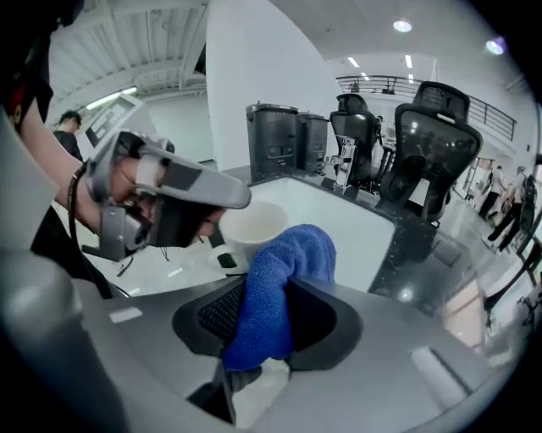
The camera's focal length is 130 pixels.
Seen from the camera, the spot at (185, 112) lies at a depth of 100.7 in.
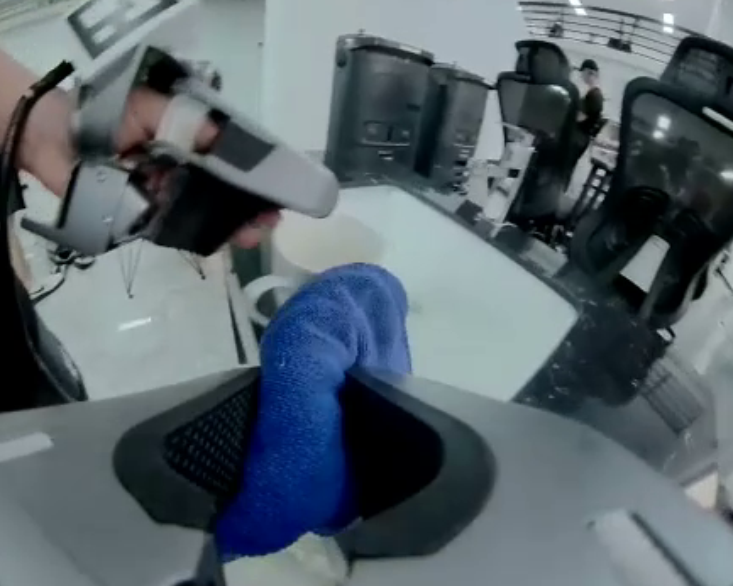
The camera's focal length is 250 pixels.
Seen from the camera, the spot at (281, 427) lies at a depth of 3.4 in.
